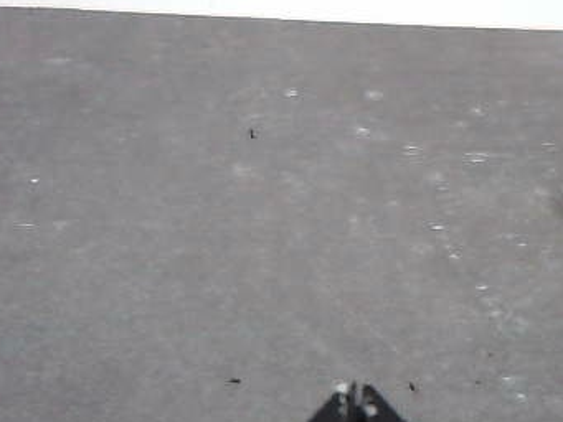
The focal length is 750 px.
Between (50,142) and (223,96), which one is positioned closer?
(50,142)

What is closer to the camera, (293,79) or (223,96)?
(223,96)

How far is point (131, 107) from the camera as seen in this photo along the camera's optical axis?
550 millimetres

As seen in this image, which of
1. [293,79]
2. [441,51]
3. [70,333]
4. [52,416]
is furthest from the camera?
[441,51]

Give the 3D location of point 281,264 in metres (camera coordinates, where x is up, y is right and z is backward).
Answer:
(-0.027, 0.000, -0.379)

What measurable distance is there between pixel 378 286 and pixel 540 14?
494 millimetres

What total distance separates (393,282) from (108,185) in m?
0.181

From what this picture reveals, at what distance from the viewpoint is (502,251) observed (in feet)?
1.293

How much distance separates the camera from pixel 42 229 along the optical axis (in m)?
0.404

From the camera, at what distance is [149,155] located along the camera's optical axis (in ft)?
1.587

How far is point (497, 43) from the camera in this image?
710 millimetres

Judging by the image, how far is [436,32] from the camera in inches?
28.93

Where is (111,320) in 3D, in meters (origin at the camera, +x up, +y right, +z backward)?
(-0.049, -0.075, -0.338)

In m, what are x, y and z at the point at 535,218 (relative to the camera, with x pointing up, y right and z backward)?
(-0.004, 0.148, -0.426)

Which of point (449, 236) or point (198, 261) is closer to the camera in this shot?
point (198, 261)

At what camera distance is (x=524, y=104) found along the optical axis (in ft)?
1.911

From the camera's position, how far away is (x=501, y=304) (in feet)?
1.157

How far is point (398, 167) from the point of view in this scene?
1.576 ft

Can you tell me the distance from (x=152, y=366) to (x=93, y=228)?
11.8cm

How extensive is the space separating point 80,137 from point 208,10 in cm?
29.3

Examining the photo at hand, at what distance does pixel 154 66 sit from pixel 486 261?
34.6 cm

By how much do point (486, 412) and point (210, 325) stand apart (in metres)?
0.126

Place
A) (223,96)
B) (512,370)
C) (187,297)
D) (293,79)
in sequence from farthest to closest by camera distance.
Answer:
(293,79) → (223,96) → (187,297) → (512,370)
